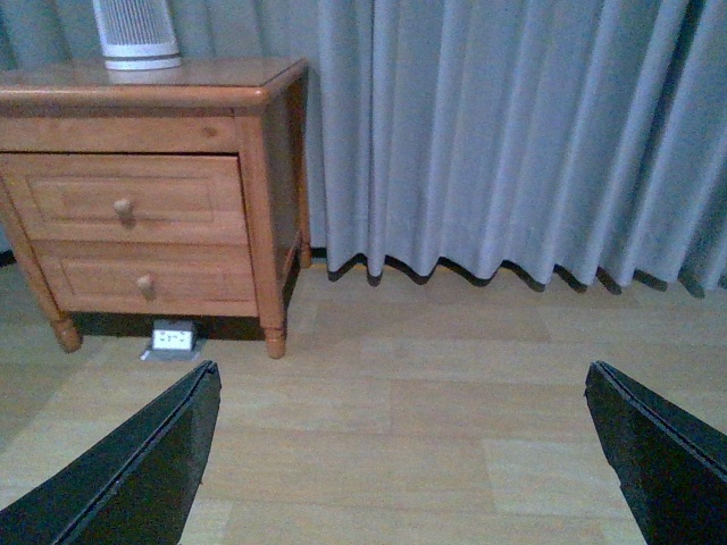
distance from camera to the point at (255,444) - 72.5 centimeters
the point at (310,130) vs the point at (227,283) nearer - The point at (227,283)
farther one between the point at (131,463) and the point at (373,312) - The point at (373,312)
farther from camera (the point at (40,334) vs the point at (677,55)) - The point at (40,334)
